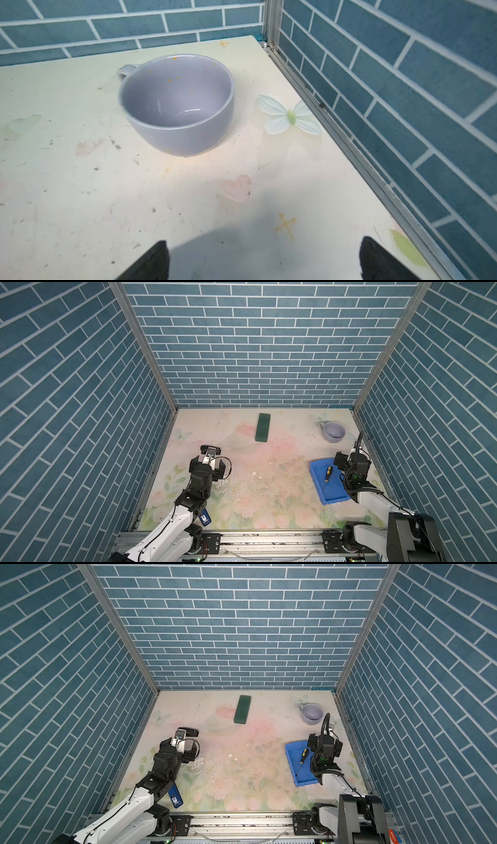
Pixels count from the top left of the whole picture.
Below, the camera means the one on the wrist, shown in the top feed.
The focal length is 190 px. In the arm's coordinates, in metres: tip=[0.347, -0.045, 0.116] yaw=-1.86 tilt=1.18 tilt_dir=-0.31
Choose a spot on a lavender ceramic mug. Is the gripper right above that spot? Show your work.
Lavender ceramic mug: at (178, 107)
Where the gripper would land: (252, 278)
Offset right in the picture ≈ -0.108 m
Offset up in the picture ≈ 0.180 m
Picture right, in the arm's axes = (cos(yaw), sin(yaw)) = (cos(-1.86), sin(-1.86)) = (-0.285, -0.958)
Picture up, in the arm's axes = (-sin(yaw), cos(yaw)) = (0.958, -0.285)
Move = offset right · picture right + offset up · picture up = -0.108 · (-0.285, -0.958) + 0.180 · (0.958, -0.285) = (0.203, 0.052) m
Goal = tip + move = (0.347, -0.045) + (0.203, 0.052) = (0.550, 0.007) m
Distance to move = √(0.203² + 0.052²) = 0.210 m
Lined up (within 0.02 m)? 0.210 ≥ 0.02, so no
